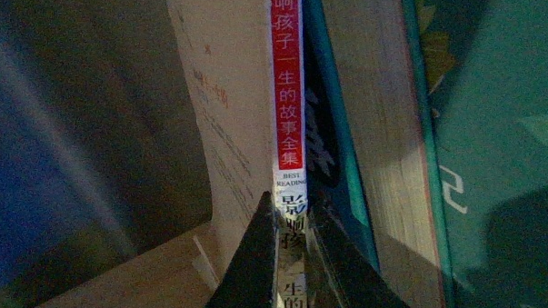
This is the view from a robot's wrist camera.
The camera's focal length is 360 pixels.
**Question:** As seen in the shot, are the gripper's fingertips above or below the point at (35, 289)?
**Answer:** above

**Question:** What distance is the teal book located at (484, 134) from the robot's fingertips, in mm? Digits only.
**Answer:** 53

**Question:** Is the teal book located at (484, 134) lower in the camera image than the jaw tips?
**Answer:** no

